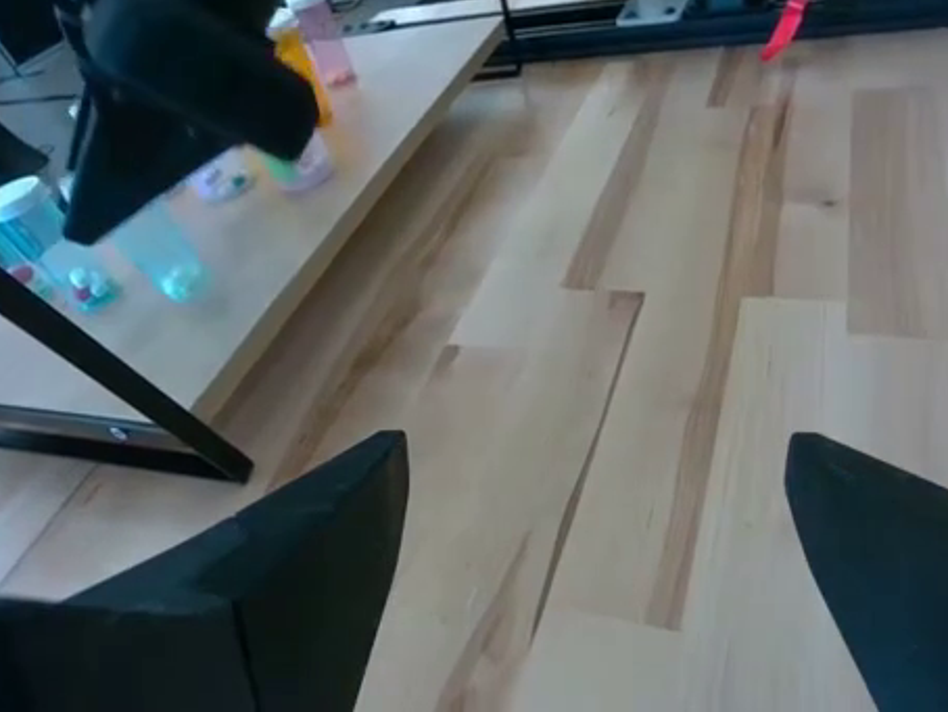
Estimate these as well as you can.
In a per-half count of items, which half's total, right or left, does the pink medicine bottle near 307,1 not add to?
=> Right.
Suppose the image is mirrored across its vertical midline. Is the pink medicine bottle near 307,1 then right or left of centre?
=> Right.
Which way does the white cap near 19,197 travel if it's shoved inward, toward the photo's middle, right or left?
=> Right.
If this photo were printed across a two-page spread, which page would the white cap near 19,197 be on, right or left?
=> Left.
